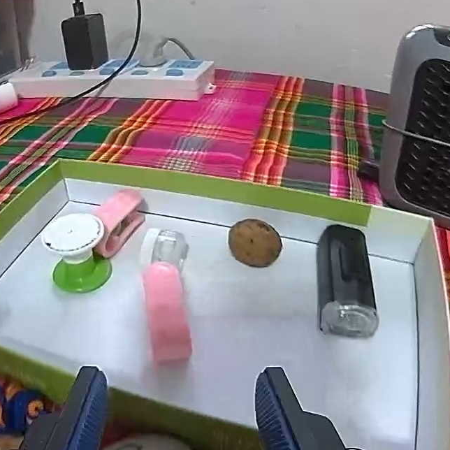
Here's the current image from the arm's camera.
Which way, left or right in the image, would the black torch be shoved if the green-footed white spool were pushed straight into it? Right.
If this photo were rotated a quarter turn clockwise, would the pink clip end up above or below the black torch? Above.
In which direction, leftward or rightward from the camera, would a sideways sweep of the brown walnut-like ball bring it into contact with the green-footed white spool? Leftward.
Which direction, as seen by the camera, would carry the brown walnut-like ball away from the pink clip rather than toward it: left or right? Right.
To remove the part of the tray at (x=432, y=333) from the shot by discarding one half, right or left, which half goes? Right.
